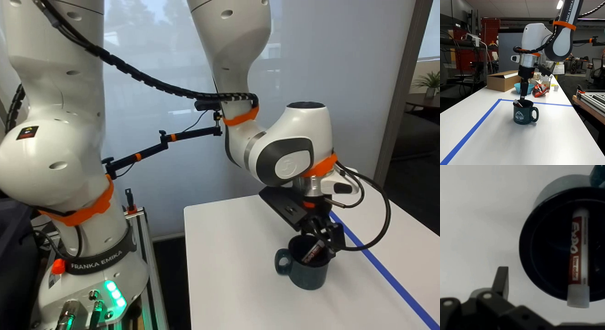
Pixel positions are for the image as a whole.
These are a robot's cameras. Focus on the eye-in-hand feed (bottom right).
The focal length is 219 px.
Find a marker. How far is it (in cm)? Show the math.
Location: (579, 252)
Opposite edges: (577, 210), (578, 307)
Span in pixels = sqrt((578 - 577)^2 + (307 - 210)^2) = 97 px
Physical span ≈ 8.9 cm
Distance = focal length * physical span / span in pixels = 219 * 8.9 / 97 = 20.1 cm
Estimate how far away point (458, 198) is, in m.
0.260
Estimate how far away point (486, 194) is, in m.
0.255
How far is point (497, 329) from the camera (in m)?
0.101
